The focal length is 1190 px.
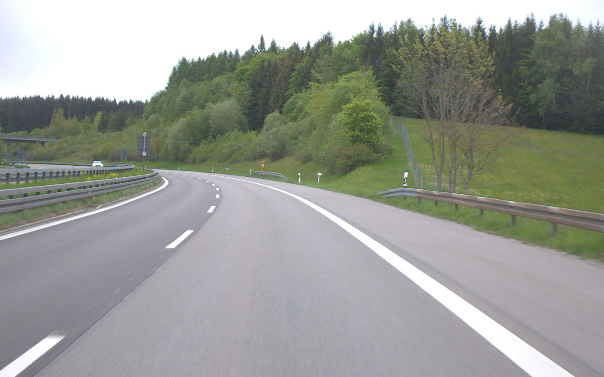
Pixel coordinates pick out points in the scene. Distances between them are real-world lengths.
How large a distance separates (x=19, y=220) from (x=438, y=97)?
36.7 meters

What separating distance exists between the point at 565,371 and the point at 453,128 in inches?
2133

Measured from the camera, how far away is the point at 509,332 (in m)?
11.0

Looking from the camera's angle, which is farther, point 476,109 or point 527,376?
point 476,109

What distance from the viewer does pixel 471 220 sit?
32.6 m

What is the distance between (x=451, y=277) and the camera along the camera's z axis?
16.3 metres

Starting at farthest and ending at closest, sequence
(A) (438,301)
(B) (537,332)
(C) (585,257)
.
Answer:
1. (C) (585,257)
2. (A) (438,301)
3. (B) (537,332)

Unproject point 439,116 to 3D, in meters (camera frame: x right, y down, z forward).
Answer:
(7.23, -3.76, 62.87)

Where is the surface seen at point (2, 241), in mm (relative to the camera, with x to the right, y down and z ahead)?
(-6135, 1079, 24419)

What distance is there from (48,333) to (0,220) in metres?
17.0

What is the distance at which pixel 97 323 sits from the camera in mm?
11441

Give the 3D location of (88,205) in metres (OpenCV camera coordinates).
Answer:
(-7.19, 0.57, 40.15)

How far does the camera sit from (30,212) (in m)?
31.2

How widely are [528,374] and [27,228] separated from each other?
71.3 feet

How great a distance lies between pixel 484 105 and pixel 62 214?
1158 inches

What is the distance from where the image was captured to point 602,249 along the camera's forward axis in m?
20.3

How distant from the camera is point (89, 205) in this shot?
4028cm

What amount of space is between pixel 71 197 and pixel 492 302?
86.0 feet

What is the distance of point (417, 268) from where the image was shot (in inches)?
702

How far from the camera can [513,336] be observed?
1073cm

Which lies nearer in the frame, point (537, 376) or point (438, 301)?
point (537, 376)

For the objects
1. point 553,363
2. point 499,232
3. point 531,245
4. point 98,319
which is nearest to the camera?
point 553,363

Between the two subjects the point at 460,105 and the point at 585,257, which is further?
the point at 460,105
